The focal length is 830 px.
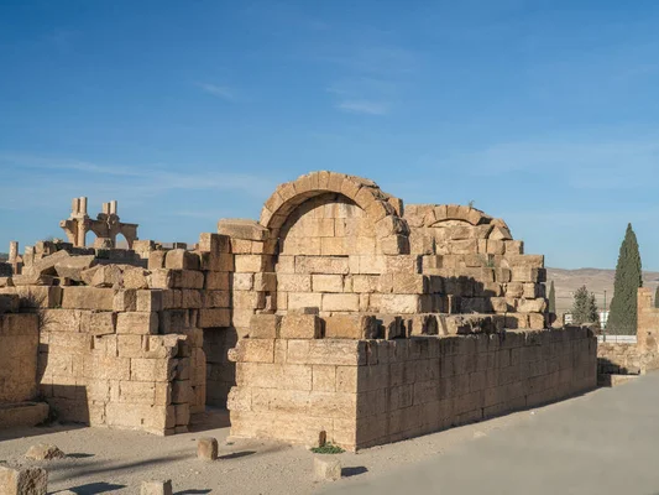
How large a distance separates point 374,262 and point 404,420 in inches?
160

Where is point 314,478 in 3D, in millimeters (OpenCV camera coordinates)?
(-159, 2464, 8897)

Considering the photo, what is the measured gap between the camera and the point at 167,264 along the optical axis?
14138 mm

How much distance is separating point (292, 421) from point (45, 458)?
300 cm

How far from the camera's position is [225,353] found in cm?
1546

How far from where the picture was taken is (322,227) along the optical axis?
15.6 metres

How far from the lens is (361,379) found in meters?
10.3

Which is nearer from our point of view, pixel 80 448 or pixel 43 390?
pixel 80 448

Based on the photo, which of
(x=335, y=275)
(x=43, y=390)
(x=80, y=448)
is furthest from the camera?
(x=335, y=275)

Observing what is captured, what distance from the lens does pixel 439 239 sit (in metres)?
20.3

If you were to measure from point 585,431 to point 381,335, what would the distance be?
8751 millimetres

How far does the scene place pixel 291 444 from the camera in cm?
1049

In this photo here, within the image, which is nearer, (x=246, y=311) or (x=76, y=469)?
(x=76, y=469)

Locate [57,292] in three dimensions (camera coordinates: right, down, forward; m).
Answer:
(-4.30, 0.71, 13.11)

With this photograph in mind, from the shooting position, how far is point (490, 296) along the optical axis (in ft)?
62.5

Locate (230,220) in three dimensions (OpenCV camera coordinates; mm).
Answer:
(-1882, -506, 15816)

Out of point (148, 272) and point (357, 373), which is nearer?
point (357, 373)

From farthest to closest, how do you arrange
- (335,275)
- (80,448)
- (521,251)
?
1. (521,251)
2. (335,275)
3. (80,448)

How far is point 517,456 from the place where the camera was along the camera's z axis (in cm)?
221

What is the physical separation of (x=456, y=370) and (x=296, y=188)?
4.67 metres

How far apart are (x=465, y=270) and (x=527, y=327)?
9.03 feet

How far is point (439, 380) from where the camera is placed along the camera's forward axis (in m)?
12.2

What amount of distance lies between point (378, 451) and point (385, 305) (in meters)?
4.38
